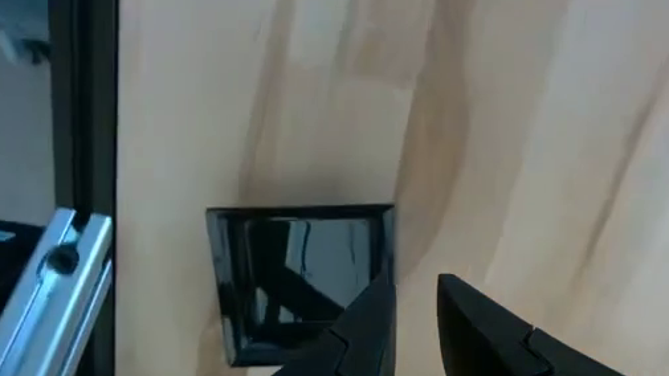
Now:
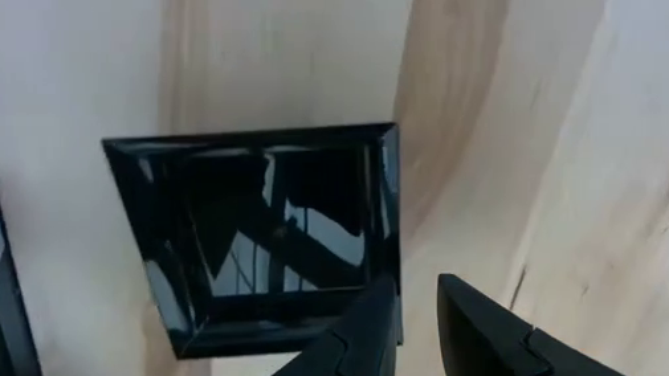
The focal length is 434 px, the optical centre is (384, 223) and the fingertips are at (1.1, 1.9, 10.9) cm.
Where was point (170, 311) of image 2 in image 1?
[228, 332]
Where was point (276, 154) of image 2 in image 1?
[314, 221]
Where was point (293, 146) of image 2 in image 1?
[324, 217]
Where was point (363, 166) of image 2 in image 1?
[371, 234]
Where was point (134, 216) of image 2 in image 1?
[219, 260]
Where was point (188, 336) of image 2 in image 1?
[236, 351]
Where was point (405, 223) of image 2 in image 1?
[400, 272]
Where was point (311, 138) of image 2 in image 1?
[337, 212]
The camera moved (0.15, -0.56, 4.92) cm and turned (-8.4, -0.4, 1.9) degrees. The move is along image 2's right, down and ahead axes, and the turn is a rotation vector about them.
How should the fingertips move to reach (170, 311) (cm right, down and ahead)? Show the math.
Same point in image 1: (228, 332)
Lens distortion: small
Corrected for the turn = (228, 332) rotated by (8.4, 0.4, -1.9) degrees = (238, 271)
Disparity in x = 238 − 170 = 68 px
Pixels from centre = 238 − 384 = -146 px
Depth = (focal length × move right − pixels from centre × move ahead) / disparity = (434 × 0.15 − (-146) × 4.92) / 68 = (65.1 − (-718.32)) / 68 = 783.42 / 68 = 11.5 cm
Right of the camera = (x − centre x) × depth / focal length = (170 − 384) × 11.5 / 434 = -5.7 cm
Down from the camera = (y − centre y) × depth / focal length = (311 − 223) × 11.5 / 434 = 2.3 cm
From the fingertips = (right, down, depth) − fingertips = (-5.7, 2.3, 11.5) − (1.1, 1.9, 10.9) = (-6.8, 0.4, 0.6) cm
Would closing now pinch that exact spot? no
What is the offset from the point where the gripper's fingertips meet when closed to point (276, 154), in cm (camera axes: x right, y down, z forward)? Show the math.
Same point in image 1: (314, 221)
Lens distortion: small
Corrected for the turn = (314, 221) rotated by (8.4, 0.4, -1.9) degrees = (315, 159)
Disparity in x = 315 − 276 = 39 px
Pixels from centre = 315 − 384 = -69 px
Depth = (focal length × move right − pixels from centre × move ahead) / disparity = (434 × 0.15 − (-69) × 4.92) / 39 = (65.1 − (-339.48)) / 39 = 404.58 / 39 = 10.4 cm
Right of the camera = (x − centre x) × depth / focal length = (276 − 384) × 10.4 / 434 = -2.6 cm
Down from the camera = (y − centre y) × depth / focal length = (154 − 223) × 10.4 / 434 = -1.7 cm
From the fingertips = (right, down, depth) − fingertips = (-2.6, -1.7, 10.4) − (1.1, 1.9, 10.9) = (-3.7, -3.6, -0.5) cm
Would closing now pinch that exact spot? no
